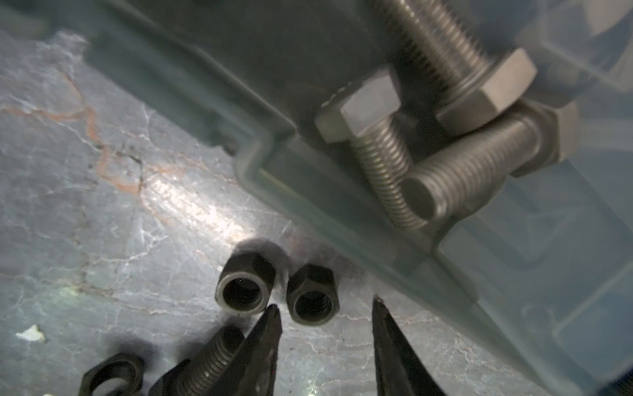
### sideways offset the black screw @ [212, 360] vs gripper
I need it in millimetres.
50 to the left

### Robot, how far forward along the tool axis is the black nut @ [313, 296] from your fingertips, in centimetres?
0.7

